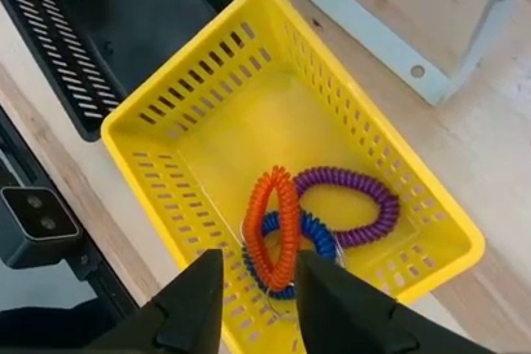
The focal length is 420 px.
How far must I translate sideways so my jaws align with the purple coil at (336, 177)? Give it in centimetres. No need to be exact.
Right by 5 centimetres

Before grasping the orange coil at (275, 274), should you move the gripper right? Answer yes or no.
Yes

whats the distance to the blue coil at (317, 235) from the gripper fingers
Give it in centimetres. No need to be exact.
11 centimetres

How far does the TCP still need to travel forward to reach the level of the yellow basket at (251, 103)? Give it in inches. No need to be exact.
6 inches

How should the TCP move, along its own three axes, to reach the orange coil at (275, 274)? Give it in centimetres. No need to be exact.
Right by 2 centimetres, down by 6 centimetres and forward by 10 centimetres

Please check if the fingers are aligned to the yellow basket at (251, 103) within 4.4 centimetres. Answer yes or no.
Yes

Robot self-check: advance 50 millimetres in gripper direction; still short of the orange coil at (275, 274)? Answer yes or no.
Yes

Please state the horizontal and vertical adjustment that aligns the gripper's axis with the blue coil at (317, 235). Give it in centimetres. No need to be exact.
Right by 4 centimetres and down by 4 centimetres

